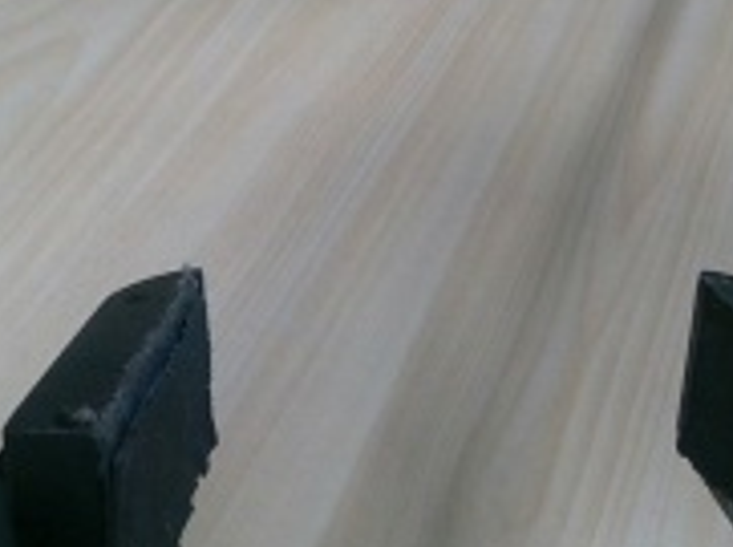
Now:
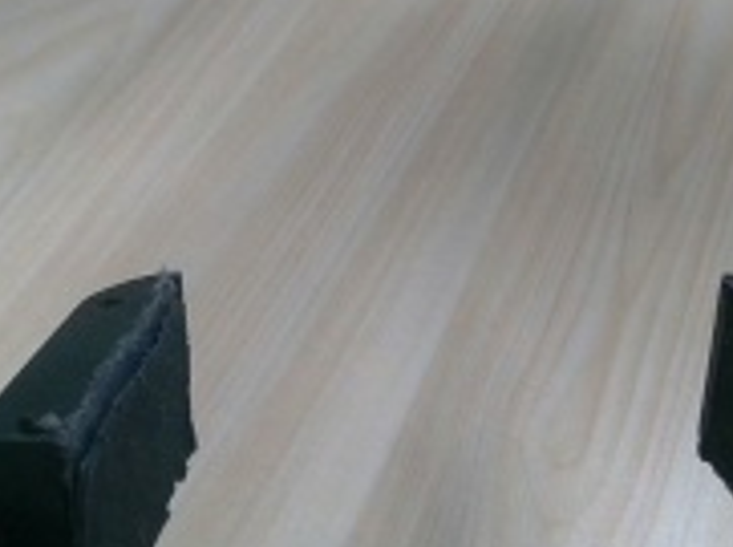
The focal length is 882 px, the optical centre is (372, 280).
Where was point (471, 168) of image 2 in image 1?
[430, 202]
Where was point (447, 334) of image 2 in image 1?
[399, 382]
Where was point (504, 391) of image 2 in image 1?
[457, 444]
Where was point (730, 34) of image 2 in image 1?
[702, 59]
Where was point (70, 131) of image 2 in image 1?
[10, 165]
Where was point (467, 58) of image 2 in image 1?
[430, 86]
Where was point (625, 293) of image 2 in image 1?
[587, 337]
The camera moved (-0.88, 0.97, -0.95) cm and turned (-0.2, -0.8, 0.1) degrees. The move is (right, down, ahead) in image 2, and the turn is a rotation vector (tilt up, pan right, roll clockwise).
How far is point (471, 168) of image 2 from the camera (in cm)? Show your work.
In image 1: (430, 202)
Lens distortion: small
With the camera's turn undone = (430, 202) rotated by (0.2, 0.8, -0.1) degrees = (442, 199)
Shift in y = 199 - 168 = 31 px
Pixels from centre = 199 - 280 = -81 px
Depth = (focal length * move down - pixels from centre * move ahead) / shift = (882 * 0.97 - (-81) * (-0.95)) / 31 = (855.54 - 76.95) / 31 = 778.59 / 31 = 25.1 cm
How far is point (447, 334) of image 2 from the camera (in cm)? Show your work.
In image 1: (399, 382)
Lens distortion: small
With the camera's turn undone = (399, 382) rotated by (0.2, 0.8, -0.1) degrees = (411, 379)
Shift in y = 379 - 334 = 45 px
Pixels from centre = 379 - 280 = 99 px
Depth = (focal length * move down - pixels from centre * move ahead) / shift = (882 * 0.97 - 99 * (-0.95)) / 45 = (855.54 - (-94.05)) / 45 = 949.59 / 45 = 21.1 cm
